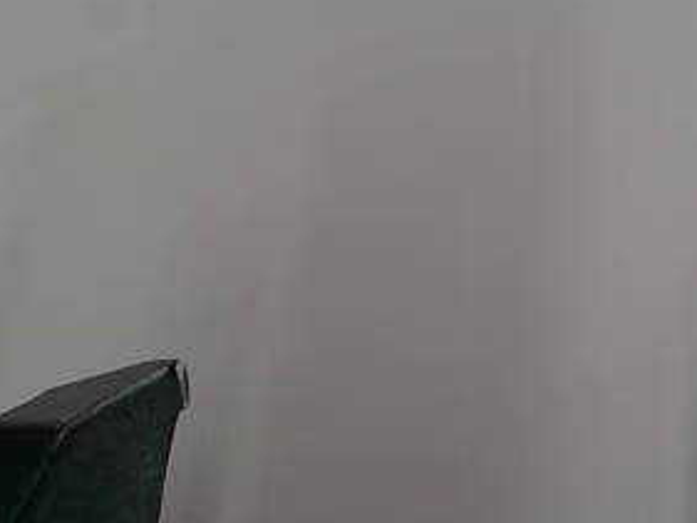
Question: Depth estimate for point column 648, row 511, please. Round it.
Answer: 14 centimeters

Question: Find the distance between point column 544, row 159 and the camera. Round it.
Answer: 18 centimeters

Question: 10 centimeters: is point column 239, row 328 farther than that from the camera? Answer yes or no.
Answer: Yes

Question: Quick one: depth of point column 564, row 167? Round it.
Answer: 18 centimeters

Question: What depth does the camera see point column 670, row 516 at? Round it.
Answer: 14 centimeters

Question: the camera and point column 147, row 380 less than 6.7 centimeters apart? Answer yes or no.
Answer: No

